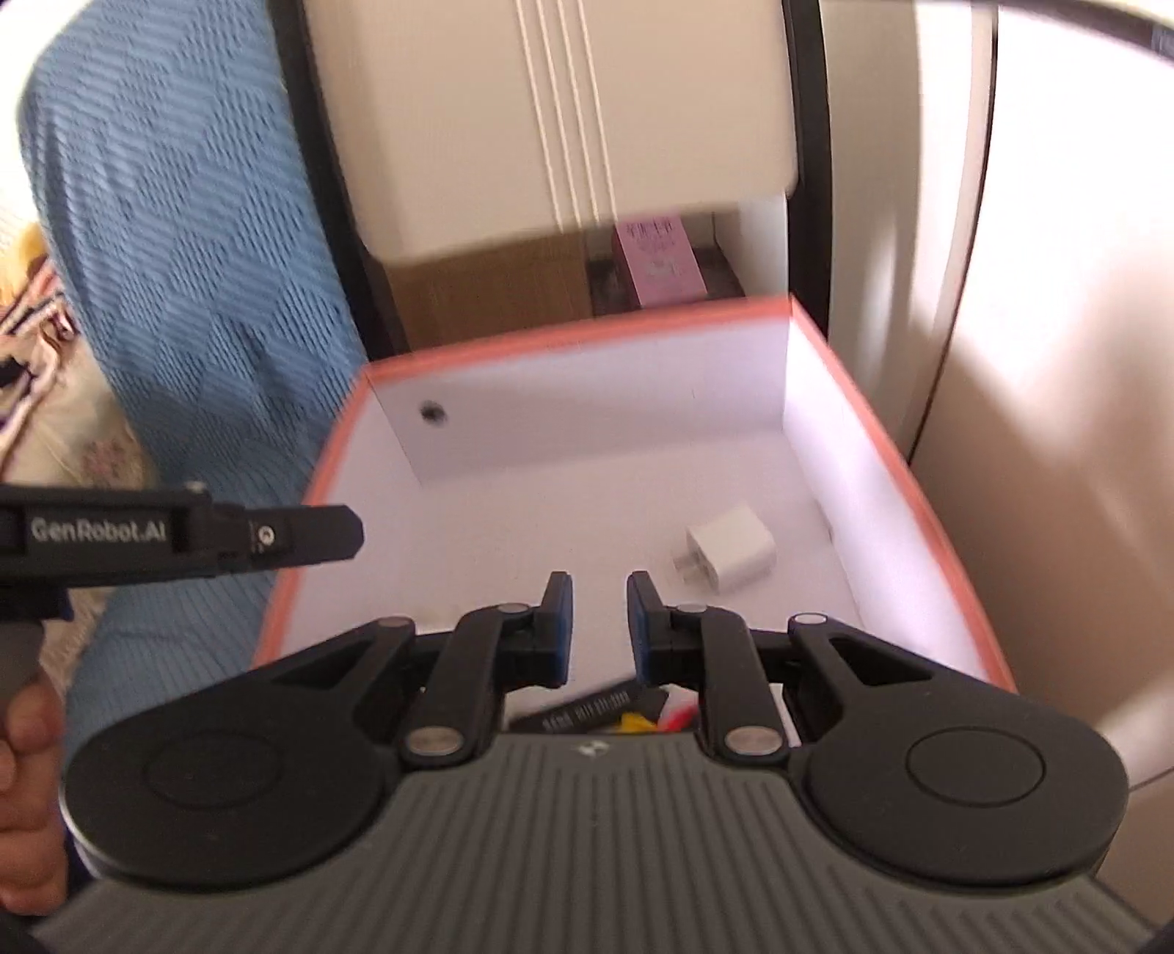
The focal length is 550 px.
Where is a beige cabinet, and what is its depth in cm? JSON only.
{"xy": [549, 111], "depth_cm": 26.8}
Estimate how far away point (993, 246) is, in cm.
26.6
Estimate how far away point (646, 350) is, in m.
0.338
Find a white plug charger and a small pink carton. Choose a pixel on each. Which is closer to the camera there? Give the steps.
White plug charger: pixel (730, 551), depth ≈ 30.8 cm
Small pink carton: pixel (660, 260), depth ≈ 113.7 cm
Compare the depths: 30.8 < 113.7
Answer: white plug charger
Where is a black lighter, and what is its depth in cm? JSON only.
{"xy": [580, 711], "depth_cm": 26.7}
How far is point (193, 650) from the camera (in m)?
0.334
